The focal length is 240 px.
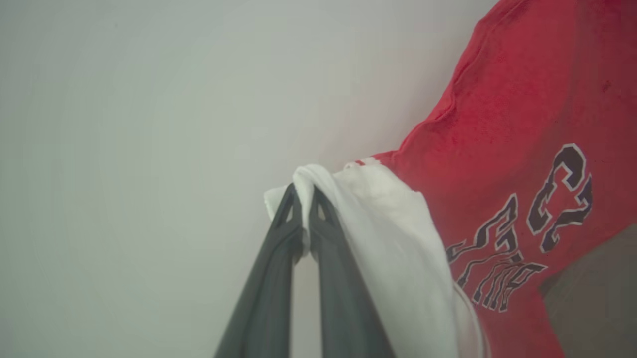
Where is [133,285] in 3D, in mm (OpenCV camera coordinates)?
(-187, 115, 236)

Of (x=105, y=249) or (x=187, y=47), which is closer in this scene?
(x=187, y=47)

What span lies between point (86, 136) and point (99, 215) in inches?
2.79

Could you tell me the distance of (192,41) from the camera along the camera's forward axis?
197 mm

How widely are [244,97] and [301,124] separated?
0.06 m

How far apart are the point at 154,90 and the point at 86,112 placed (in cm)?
5.7

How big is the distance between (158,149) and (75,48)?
0.10m

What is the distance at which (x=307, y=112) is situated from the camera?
0.24 meters

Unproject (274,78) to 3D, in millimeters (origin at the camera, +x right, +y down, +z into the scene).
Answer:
(-41, -85, 222)

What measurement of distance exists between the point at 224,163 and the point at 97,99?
113 mm

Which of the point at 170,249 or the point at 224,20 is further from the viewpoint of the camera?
the point at 170,249

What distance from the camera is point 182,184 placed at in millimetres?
225

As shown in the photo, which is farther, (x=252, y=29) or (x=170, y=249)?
(x=170, y=249)

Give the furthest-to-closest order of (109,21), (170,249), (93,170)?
(170,249), (93,170), (109,21)

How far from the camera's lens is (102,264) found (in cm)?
22.3

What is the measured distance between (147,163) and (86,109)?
0.06 m

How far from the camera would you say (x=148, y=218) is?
8.85 inches

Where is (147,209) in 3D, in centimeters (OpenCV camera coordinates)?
(-16.1, 3.5, 22.2)

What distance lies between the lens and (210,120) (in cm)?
21.7

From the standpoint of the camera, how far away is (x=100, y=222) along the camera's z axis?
0.21 metres

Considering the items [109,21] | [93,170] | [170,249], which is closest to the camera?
[109,21]

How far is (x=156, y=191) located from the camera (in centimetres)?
22.0

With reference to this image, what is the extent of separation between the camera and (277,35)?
0.21 m
